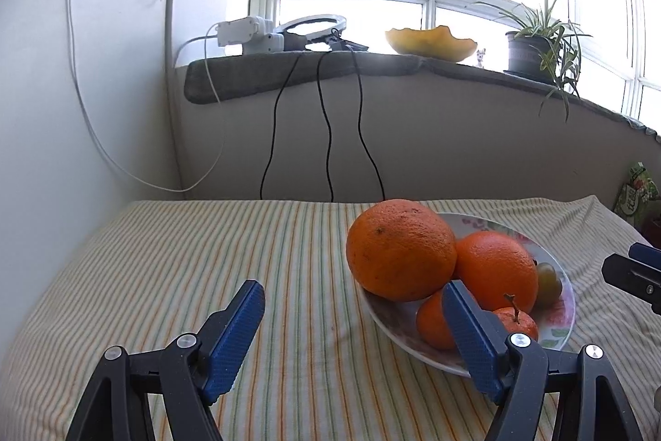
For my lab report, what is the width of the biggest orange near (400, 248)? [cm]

6.7

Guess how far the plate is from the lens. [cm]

16.9

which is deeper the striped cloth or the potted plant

potted plant

